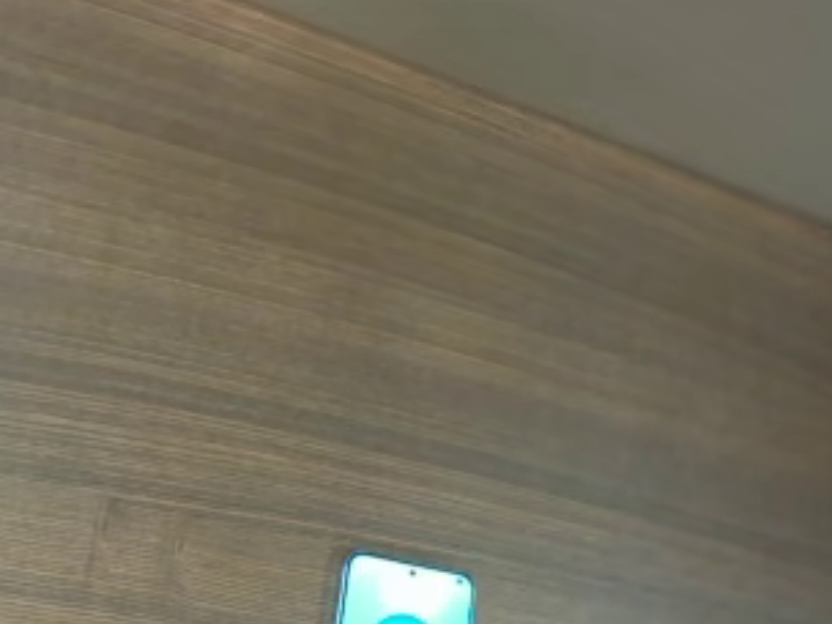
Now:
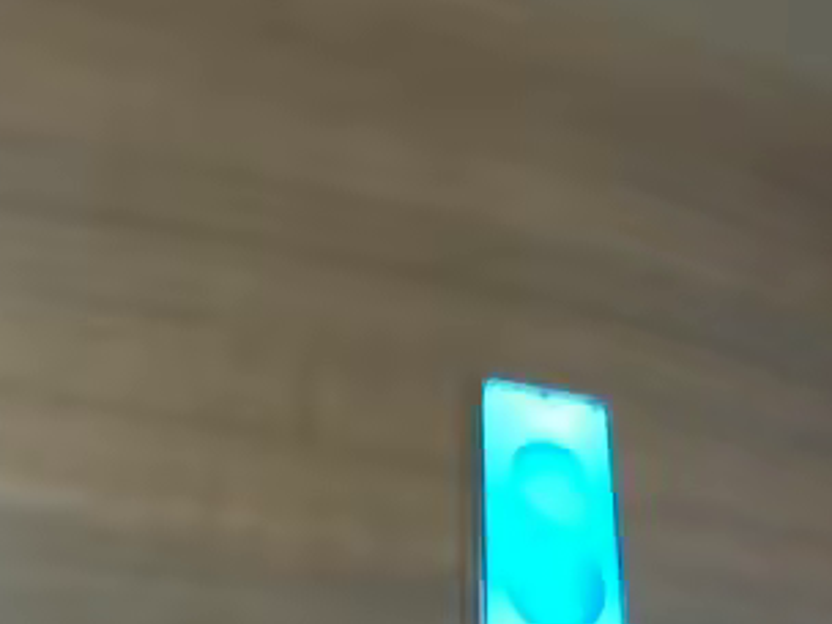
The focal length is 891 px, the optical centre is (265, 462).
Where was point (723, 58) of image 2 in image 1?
[673, 164]
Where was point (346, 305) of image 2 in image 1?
[223, 458]
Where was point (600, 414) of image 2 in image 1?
[467, 591]
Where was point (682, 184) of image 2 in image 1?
[601, 316]
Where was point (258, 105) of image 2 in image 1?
[159, 221]
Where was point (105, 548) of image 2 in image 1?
out of view
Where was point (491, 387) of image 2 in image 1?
[359, 558]
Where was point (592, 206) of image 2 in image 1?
[501, 342]
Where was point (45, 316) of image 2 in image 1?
out of view
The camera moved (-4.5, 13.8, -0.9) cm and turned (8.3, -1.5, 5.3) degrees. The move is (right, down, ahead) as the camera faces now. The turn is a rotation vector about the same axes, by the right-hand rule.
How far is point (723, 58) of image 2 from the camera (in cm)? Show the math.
In image 1: (673, 164)
Lens distortion: small
Without the rotation = (673, 164) rotated by (-8.3, 1.5, -5.3) degrees = (662, 263)
Shift in y = 263 − 58 = 205 px
Pixels from centre = 263 − 462 = -199 px
Depth = (focal length × move down − pixels from centre × move ahead) ÷ shift = (891 × 13.8 − (-199) × (-0.9)) ÷ 205 = (12295.8 − 179.1) ÷ 205 = 12116.7 ÷ 205 = 59.1 cm
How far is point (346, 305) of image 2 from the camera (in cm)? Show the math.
In image 1: (223, 458)
Lens distortion: small
Without the rotation = (223, 458) rotated by (-8.3, 1.5, -5.3) degrees = (252, 591)
Shift in y = 591 − 305 = 286 px
Pixels from centre = 591 − 462 = 129 px
Depth = (focal length × move down − pixels from centre × move ahead) ÷ shift = (891 × 13.8 − 129 × (-0.9)) ÷ 286 = (12295.8 − (-116.1)) ÷ 286 = 12411.9 ÷ 286 = 43.4 cm
